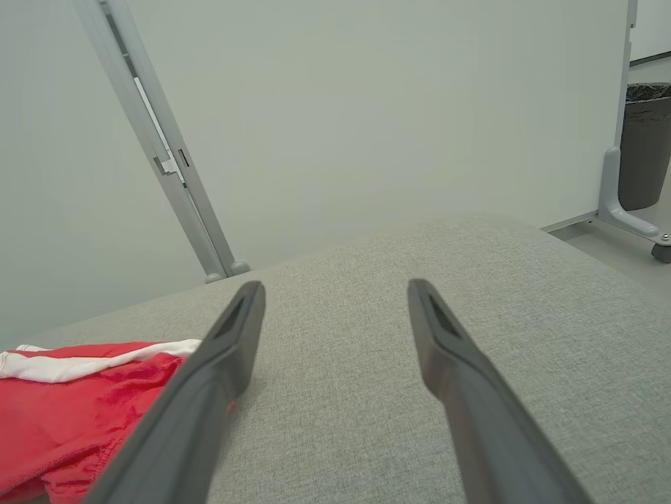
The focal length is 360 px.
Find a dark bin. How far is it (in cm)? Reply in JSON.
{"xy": [656, 99], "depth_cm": 79.2}
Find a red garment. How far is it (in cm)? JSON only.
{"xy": [26, 439], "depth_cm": 24.9}
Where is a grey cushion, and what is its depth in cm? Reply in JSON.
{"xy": [663, 415], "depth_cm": 18.1}
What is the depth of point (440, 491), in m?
0.18
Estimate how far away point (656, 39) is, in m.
2.09
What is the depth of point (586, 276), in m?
0.29
